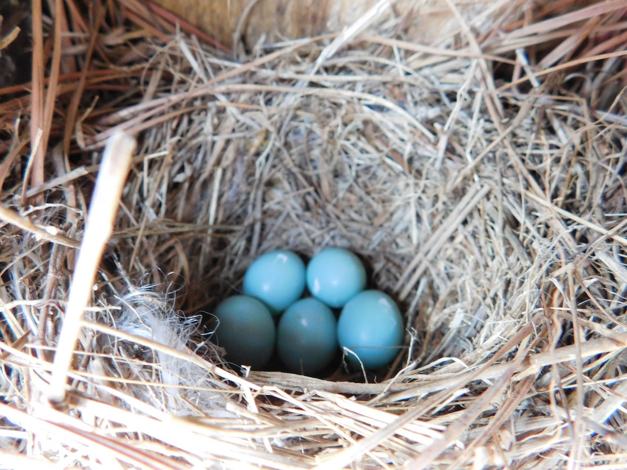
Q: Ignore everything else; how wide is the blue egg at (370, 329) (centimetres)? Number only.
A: 1.7
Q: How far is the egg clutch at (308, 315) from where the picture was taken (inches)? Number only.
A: 5.7
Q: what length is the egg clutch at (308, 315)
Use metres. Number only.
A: 0.049
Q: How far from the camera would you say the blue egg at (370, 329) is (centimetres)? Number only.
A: 13.8
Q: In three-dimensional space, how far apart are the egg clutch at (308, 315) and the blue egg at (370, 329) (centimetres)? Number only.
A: 1.7
